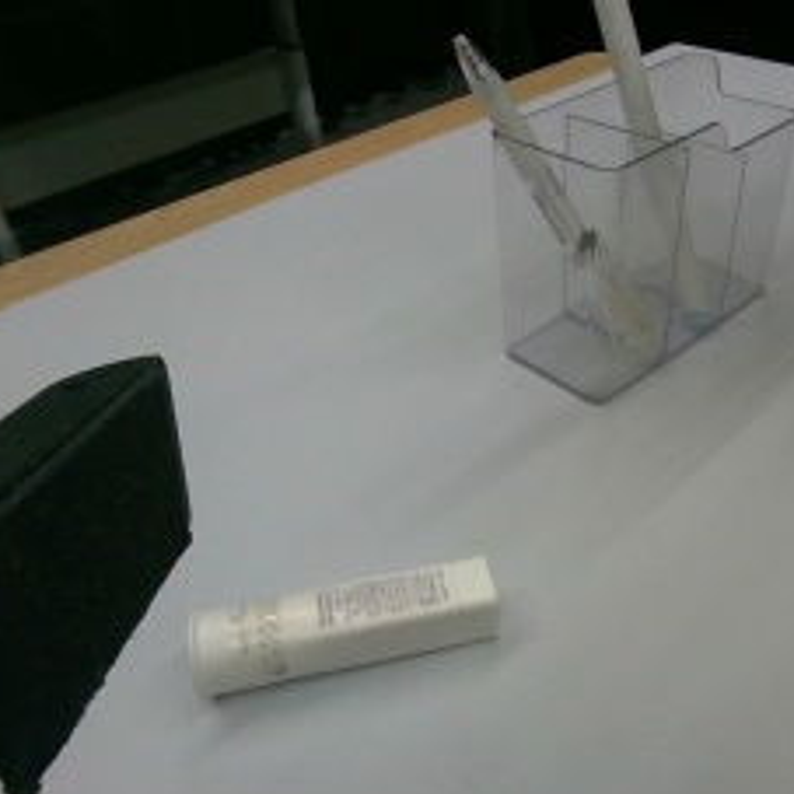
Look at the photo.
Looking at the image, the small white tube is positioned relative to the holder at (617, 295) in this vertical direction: down.
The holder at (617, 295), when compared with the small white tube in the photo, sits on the right.
